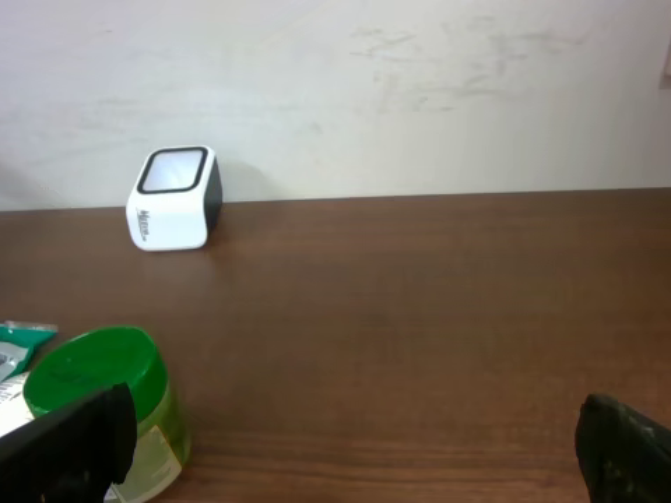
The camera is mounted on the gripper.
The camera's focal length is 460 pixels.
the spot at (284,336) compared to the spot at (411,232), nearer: The spot at (284,336)
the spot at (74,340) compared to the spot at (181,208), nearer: The spot at (74,340)
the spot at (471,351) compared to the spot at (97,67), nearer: The spot at (471,351)
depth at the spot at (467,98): 55.9 centimetres
